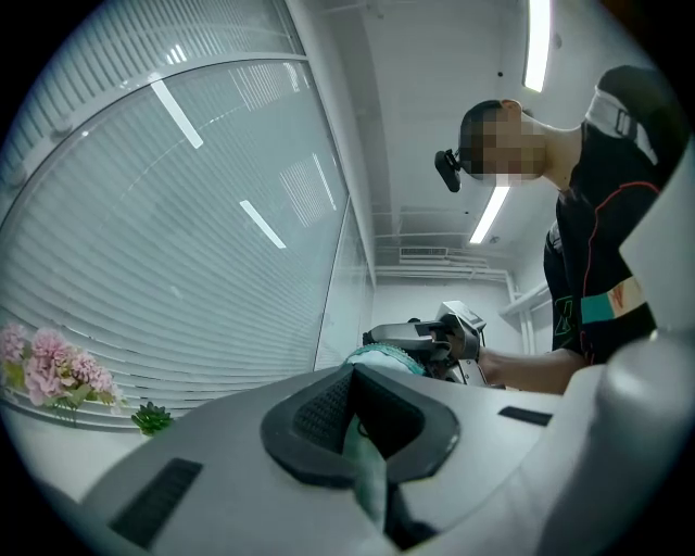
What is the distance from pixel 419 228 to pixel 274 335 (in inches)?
125.08

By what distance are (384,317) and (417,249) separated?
4.941ft

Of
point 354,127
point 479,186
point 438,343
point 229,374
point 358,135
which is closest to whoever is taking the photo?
point 438,343

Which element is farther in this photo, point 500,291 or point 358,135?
point 500,291

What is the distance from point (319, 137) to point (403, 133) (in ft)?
4.733

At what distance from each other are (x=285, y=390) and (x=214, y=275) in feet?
1.326

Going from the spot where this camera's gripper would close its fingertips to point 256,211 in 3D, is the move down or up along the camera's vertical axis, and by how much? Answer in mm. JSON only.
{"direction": "up", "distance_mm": 275}

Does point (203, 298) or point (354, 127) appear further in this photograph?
point (354, 127)

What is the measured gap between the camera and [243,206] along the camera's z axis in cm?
40.8

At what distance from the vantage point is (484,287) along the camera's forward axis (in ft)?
10.510

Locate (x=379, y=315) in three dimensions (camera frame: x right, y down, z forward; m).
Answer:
(0.590, 0.719, 3.318)

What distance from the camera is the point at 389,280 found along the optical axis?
3671 mm

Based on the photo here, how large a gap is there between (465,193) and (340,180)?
2.178 m

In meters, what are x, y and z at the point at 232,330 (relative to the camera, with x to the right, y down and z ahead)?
(-0.323, 0.137, 0.384)

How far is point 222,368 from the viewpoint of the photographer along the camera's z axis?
1.100ft

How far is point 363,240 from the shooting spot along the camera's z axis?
2.027 metres

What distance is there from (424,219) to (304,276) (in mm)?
2800

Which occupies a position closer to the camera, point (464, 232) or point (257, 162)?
point (257, 162)

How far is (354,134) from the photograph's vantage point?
1.509 metres

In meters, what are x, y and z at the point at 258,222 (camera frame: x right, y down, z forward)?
(-0.297, -0.190, 0.475)

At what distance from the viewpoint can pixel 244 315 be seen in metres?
0.428

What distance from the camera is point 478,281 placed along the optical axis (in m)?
3.296

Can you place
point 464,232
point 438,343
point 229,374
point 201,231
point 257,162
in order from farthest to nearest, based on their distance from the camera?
point 464,232, point 257,162, point 229,374, point 201,231, point 438,343

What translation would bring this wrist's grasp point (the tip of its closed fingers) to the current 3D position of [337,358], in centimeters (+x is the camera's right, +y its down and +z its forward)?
(-11.3, 54.7, 107.6)

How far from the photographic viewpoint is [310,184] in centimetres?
77.4

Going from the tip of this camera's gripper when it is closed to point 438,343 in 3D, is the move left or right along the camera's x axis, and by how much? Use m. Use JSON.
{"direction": "right", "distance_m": 0.103}

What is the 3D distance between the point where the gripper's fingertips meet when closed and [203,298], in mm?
402
